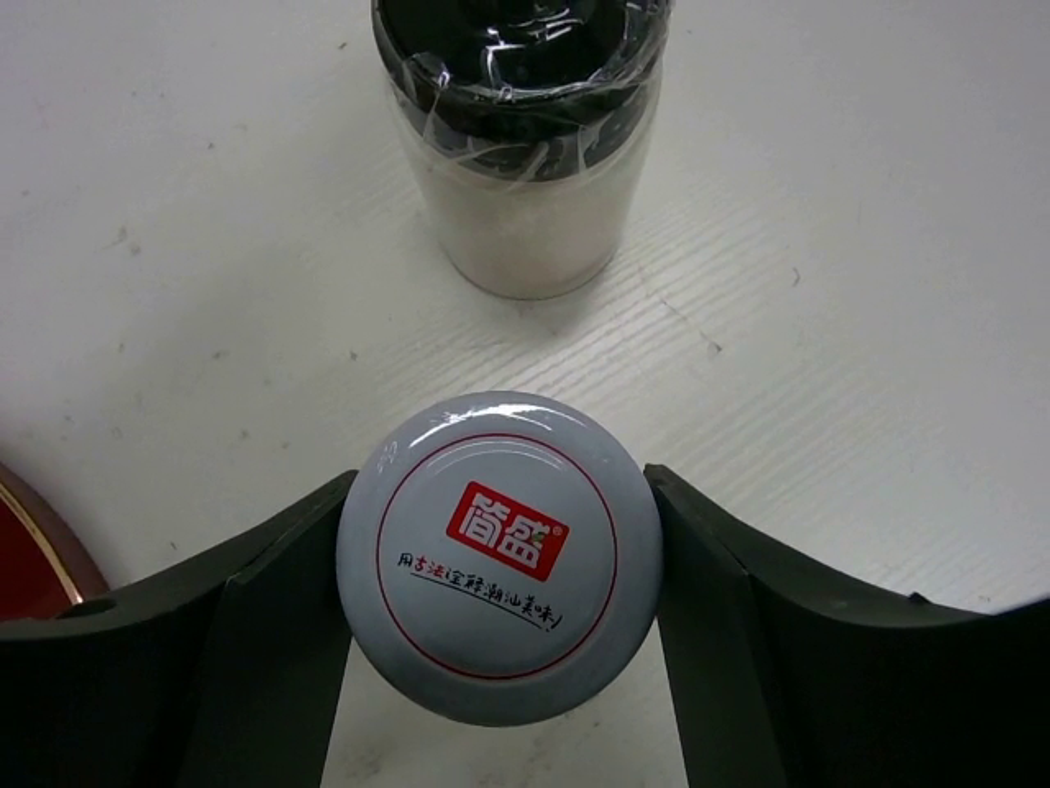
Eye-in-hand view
Input: need width of the grey-white printed cap
Measure in inches. Return JSON.
Output: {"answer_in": 2.2}
Input: Let me know the depth of the grey-white printed cap. Measure in inches. Return JSON.
Output: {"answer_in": 4.2}
